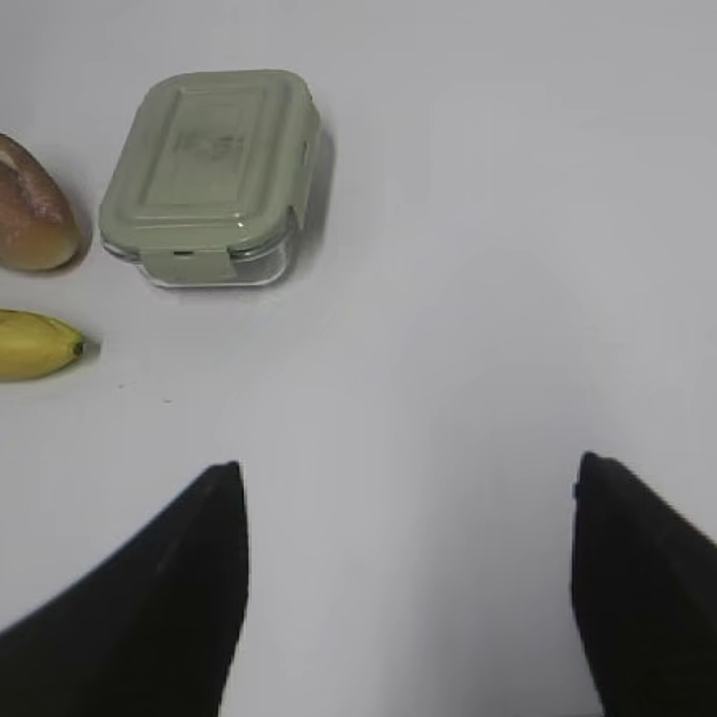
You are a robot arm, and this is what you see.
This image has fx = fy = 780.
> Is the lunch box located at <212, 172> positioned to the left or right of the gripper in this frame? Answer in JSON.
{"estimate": "left"}
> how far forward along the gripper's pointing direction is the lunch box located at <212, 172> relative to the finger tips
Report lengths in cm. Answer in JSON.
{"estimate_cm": 32.2}
